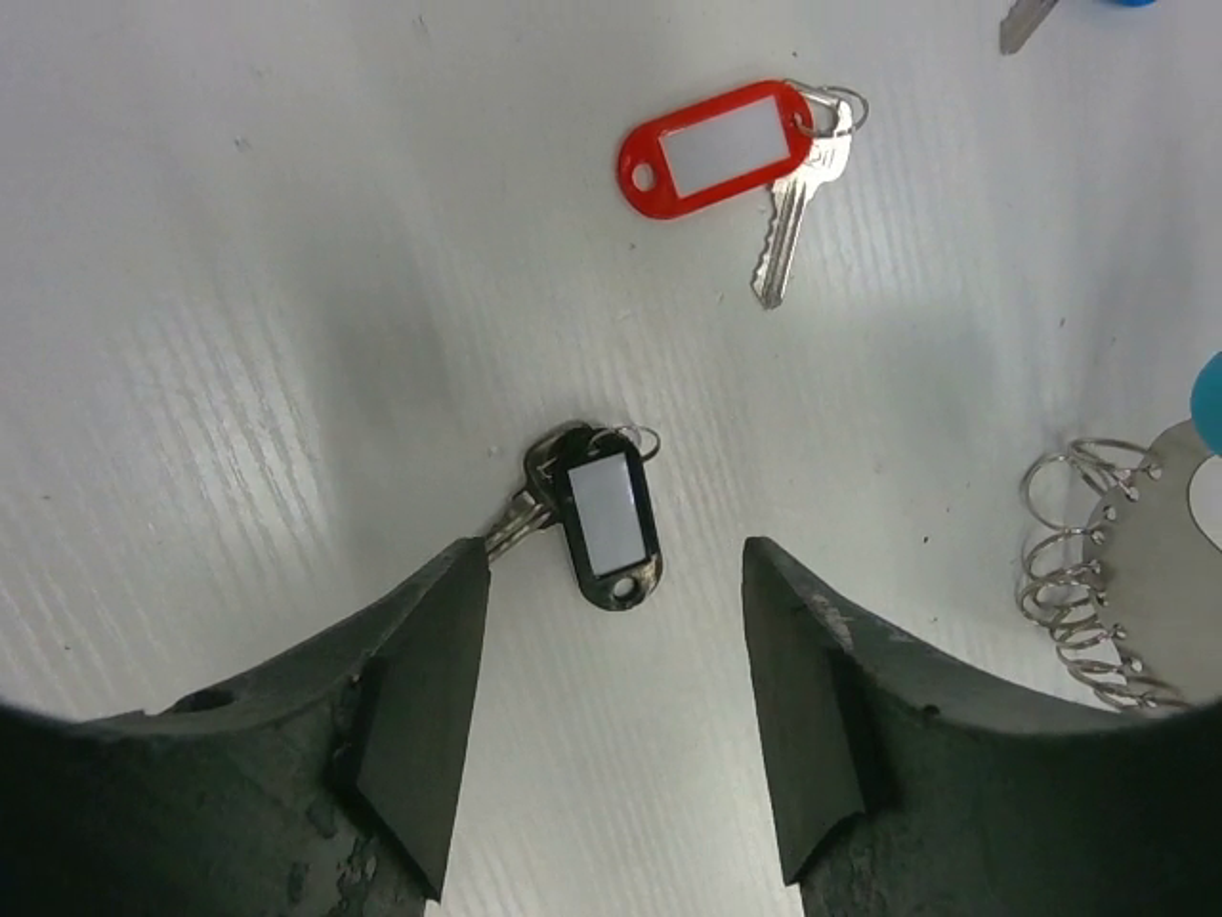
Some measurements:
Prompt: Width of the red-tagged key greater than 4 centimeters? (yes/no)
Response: no

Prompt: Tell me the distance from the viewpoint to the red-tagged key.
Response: about 17 centimeters

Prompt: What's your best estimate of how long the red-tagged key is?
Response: about 5 centimeters

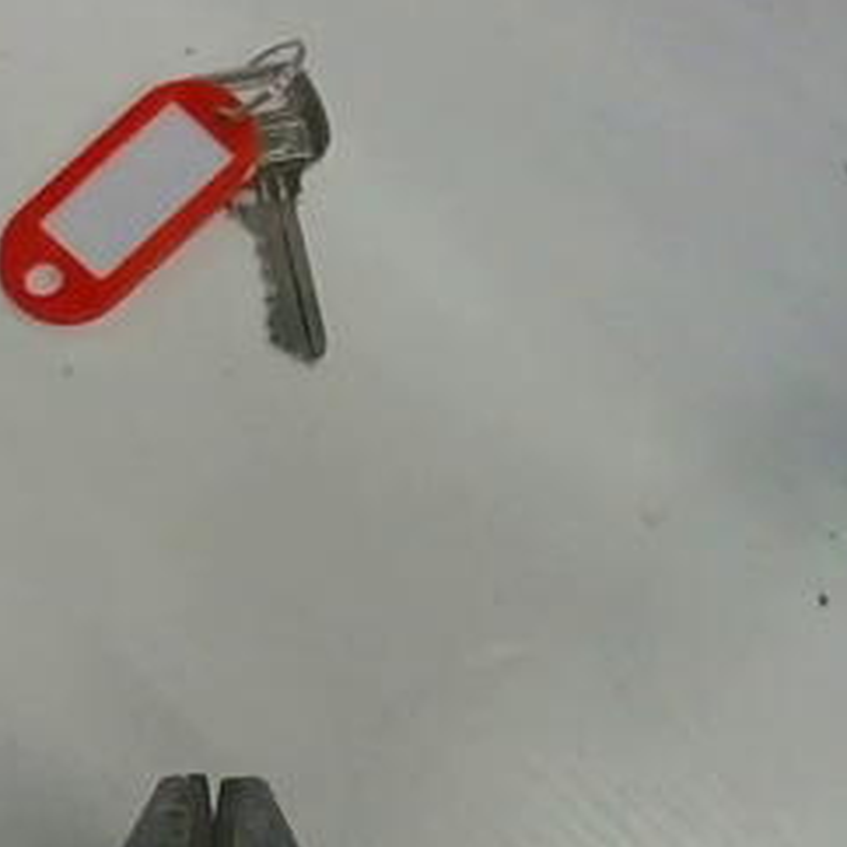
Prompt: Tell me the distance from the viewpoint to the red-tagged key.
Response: about 21 centimeters

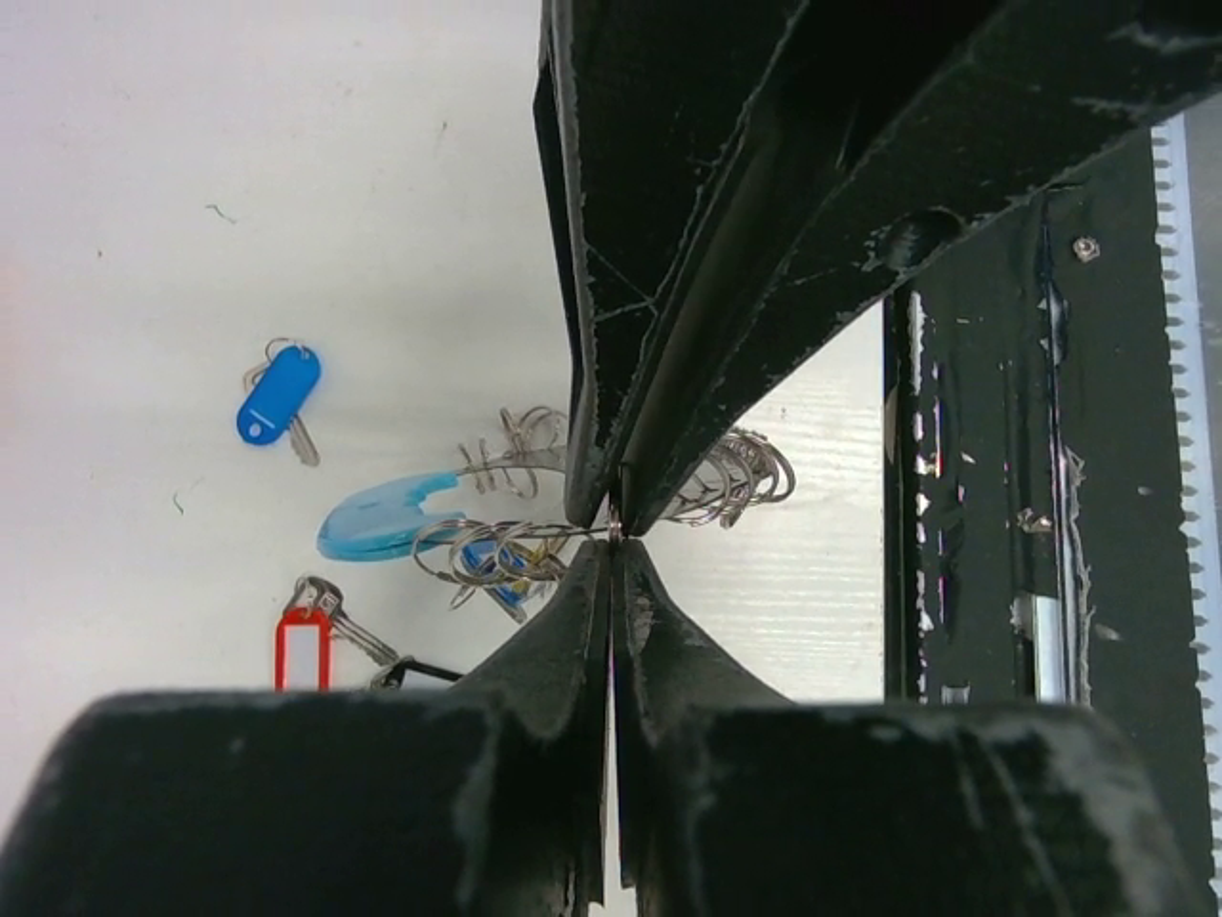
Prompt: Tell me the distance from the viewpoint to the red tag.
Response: about 31 centimeters

